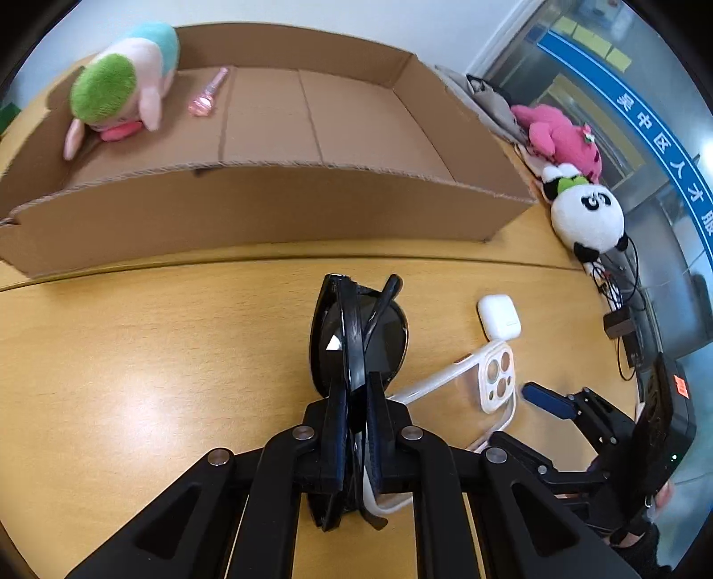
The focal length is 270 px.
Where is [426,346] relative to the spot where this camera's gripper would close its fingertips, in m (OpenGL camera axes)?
(0.055, 0.006, -0.063)

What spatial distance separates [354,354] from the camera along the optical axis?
103 millimetres

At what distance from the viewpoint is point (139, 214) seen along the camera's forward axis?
0.323ft

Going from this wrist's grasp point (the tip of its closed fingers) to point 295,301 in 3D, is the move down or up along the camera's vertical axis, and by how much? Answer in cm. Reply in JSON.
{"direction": "up", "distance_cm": 3.8}

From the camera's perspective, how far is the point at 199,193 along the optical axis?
10.4 centimetres

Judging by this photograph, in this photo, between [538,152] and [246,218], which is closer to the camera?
[246,218]

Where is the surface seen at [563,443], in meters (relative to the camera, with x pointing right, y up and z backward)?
(0.242, -0.156, -0.213)

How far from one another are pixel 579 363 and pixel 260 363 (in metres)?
0.390

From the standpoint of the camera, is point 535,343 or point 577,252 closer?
point 535,343

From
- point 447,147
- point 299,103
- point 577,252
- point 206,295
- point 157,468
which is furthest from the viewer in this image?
point 577,252

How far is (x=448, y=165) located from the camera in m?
0.293

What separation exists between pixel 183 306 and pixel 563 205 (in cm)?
53.8

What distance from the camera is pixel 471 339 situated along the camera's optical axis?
211mm

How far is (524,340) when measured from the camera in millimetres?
238

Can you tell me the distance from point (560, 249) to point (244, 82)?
0.548 m

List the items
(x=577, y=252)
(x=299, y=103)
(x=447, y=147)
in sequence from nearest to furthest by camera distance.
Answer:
1. (x=299, y=103)
2. (x=447, y=147)
3. (x=577, y=252)

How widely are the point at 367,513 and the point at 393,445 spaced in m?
0.104

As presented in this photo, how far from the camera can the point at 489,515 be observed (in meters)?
0.046

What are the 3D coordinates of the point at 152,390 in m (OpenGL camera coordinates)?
(-0.114, -0.048, -0.120)

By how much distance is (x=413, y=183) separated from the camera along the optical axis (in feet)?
0.456

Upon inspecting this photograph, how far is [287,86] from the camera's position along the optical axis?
0.264 m

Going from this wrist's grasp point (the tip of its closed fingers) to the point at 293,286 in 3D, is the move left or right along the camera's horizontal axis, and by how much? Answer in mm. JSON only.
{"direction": "left", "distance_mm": 38}

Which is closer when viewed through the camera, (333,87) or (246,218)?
(246,218)

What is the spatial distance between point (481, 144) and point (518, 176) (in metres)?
0.063

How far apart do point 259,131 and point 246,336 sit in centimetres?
19.8

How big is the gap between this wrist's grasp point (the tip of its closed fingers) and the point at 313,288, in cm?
7.2

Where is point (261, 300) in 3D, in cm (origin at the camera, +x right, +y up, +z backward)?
(-5.7, 0.4, -16.5)
